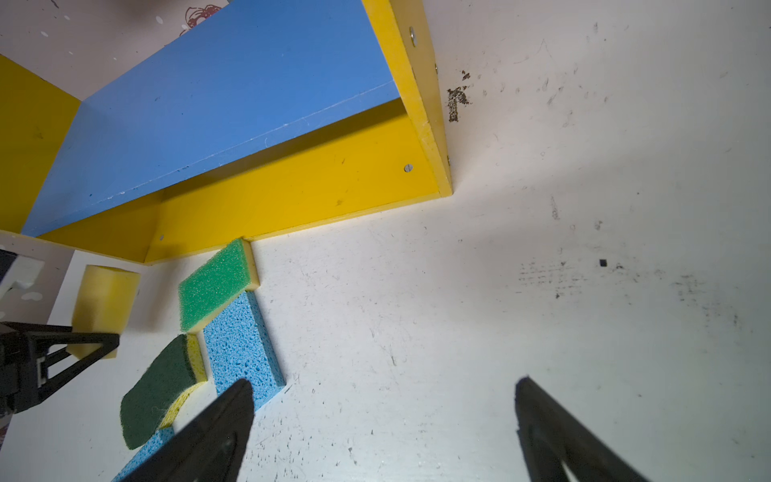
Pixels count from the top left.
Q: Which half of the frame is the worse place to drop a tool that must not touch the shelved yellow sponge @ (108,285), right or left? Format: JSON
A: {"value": "left"}
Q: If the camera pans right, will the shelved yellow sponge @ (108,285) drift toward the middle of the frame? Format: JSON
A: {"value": "no"}
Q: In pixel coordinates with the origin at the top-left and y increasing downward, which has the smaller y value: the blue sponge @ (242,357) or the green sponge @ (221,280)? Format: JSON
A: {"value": "the green sponge"}
